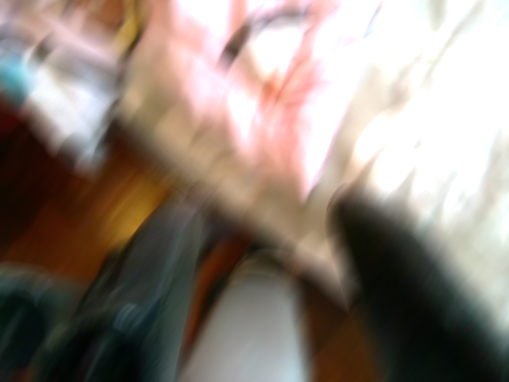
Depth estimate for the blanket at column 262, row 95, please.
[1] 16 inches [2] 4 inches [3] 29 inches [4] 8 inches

[4]

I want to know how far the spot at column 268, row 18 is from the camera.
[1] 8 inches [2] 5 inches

[1]

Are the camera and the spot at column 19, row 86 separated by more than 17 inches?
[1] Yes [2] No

[2]

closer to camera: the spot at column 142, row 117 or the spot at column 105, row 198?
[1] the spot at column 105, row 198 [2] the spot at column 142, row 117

[2]

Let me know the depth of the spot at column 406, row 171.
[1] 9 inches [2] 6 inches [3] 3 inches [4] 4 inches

[1]

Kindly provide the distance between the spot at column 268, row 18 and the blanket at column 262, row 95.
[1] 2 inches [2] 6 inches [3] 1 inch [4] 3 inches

[1]

